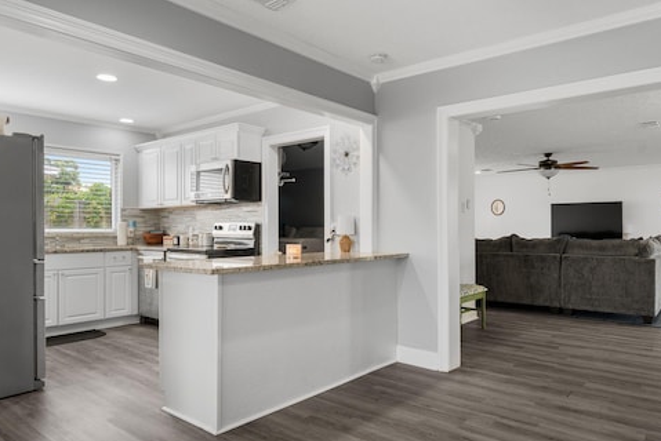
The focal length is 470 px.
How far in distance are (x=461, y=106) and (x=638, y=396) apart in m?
2.42

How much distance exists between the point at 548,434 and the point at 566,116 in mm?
4165

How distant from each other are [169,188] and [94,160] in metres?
1.07

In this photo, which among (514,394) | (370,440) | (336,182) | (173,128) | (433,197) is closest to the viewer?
(370,440)

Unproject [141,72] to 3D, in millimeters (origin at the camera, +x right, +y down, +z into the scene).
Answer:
(-1611, -1275, 4216)

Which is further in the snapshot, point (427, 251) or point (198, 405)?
point (427, 251)

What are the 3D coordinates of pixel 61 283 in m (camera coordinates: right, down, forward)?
(-2.85, 0.67, 5.27)

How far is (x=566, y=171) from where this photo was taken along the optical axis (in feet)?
34.1

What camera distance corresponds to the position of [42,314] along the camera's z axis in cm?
364

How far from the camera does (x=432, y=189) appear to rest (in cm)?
376

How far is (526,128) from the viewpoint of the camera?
6.18 m

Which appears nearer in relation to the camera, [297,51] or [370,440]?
[370,440]

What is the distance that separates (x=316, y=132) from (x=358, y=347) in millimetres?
2213

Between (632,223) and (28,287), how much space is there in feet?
34.8

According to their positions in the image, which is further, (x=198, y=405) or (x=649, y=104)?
(x=649, y=104)

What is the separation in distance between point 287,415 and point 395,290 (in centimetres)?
149

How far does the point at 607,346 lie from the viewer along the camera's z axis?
4.33 meters

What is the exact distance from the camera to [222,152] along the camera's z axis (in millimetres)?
5387

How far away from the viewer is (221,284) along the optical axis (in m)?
2.68

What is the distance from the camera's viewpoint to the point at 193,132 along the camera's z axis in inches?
231

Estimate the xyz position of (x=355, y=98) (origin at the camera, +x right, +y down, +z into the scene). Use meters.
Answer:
(0.22, -1.04, 4.00)

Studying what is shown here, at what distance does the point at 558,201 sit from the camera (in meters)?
10.7

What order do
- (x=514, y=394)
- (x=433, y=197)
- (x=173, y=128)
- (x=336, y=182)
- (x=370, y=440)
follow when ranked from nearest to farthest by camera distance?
(x=370, y=440)
(x=514, y=394)
(x=433, y=197)
(x=336, y=182)
(x=173, y=128)
